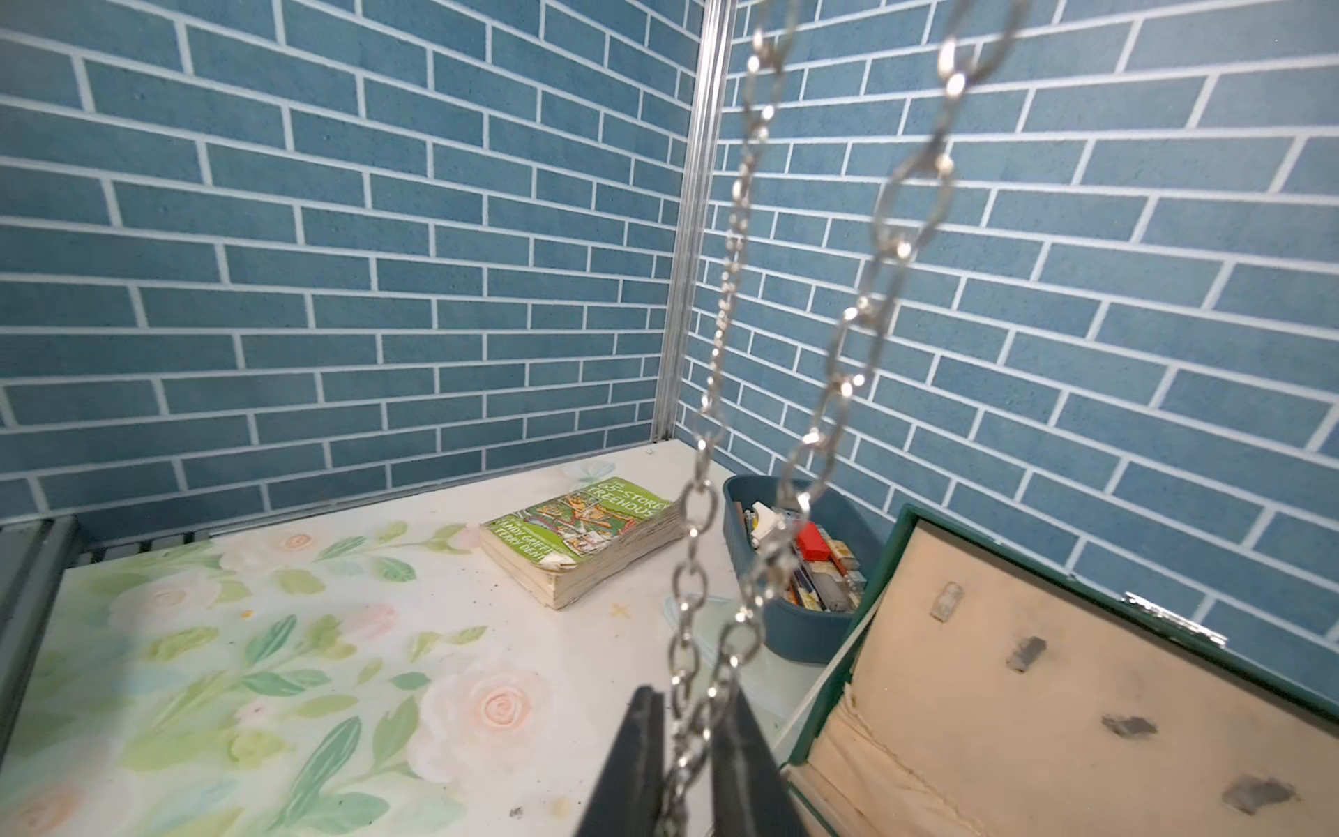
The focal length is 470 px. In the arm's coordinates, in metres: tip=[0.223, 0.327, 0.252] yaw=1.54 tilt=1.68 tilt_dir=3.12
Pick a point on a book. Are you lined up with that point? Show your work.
Book: pixel (586, 536)
Spot straight below the gripper: below the image
Error right in the image ≈ -0.069 m
Error up in the image ≈ 0.364 m
Image right, in the arm's axes = (cos(yaw), sin(yaw)) = (cos(1.54), sin(1.54)) = (0.031, 1.000)
Image up, in the arm's axes = (-sin(yaw), cos(yaw)) = (-1.000, 0.031)
Move = error right × image right + error up × image up = -0.069 × (0.031, 1.000) + 0.364 × (-1.000, 0.031) = (-0.366, -0.058) m
Target = tip + move = (0.223, 0.327) + (-0.366, -0.058) = (-0.143, 0.269) m
Length of the move = √((-0.366)² + (-0.058)²) = 0.371 m
Lined up (within 0.02 m)? 0.371 ≥ 0.02, so no
